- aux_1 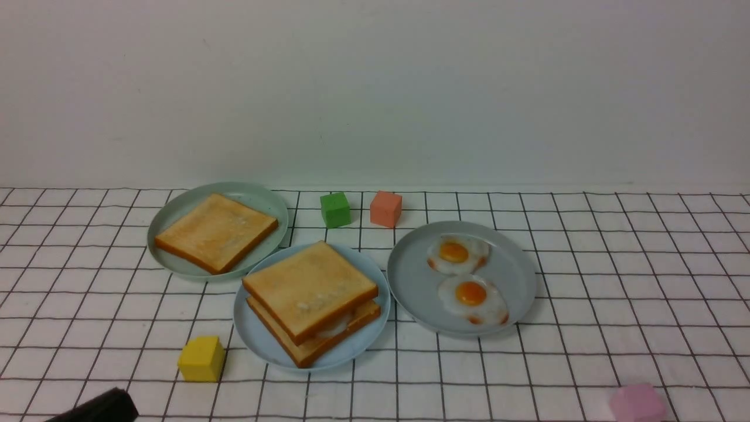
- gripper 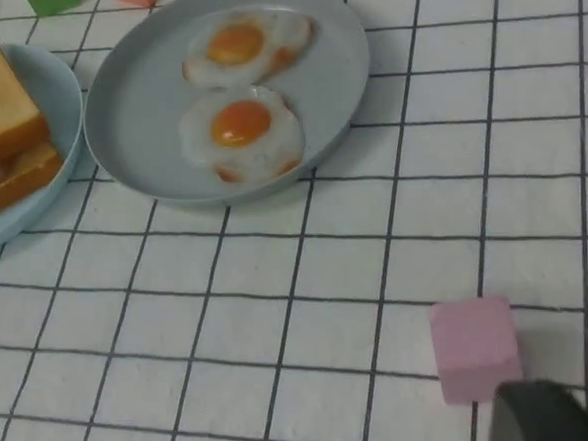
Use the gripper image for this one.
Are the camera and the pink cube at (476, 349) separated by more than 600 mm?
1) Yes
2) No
2) No
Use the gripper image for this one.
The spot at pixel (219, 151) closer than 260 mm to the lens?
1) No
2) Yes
1) No
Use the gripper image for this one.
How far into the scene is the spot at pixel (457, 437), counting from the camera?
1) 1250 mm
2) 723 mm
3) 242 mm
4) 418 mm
4) 418 mm
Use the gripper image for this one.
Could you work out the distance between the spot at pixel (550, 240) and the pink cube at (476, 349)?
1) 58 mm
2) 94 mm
2) 94 mm
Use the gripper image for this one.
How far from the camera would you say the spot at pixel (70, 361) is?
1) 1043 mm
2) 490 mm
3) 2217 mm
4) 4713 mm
2) 490 mm
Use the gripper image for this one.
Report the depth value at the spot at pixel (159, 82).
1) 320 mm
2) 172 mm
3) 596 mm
3) 596 mm
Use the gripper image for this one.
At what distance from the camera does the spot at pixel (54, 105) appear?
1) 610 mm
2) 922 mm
1) 610 mm
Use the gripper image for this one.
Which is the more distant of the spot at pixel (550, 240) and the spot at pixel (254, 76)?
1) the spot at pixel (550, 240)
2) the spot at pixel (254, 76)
2) the spot at pixel (254, 76)
